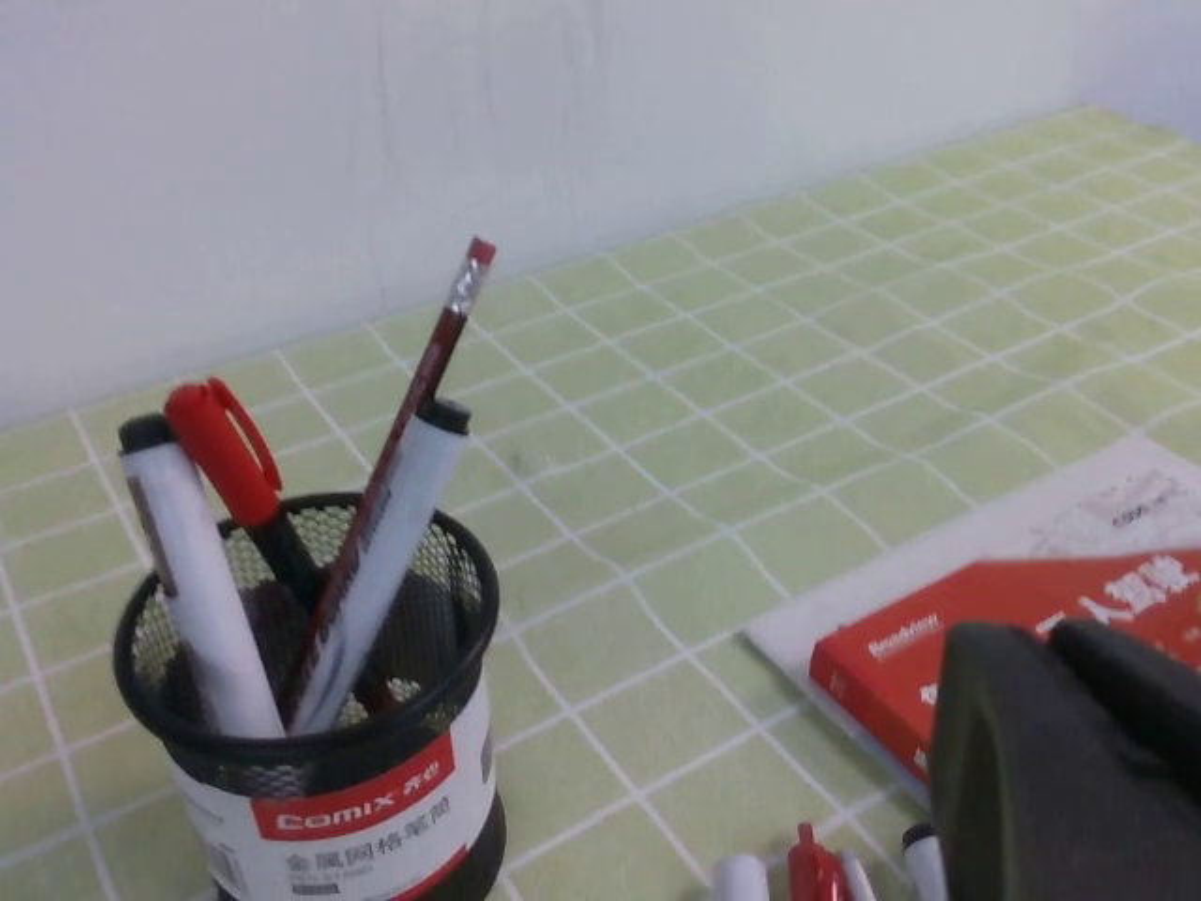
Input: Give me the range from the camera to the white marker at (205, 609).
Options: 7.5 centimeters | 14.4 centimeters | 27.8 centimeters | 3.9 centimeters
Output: 27.8 centimeters
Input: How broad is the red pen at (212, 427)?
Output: 1.6 centimeters.
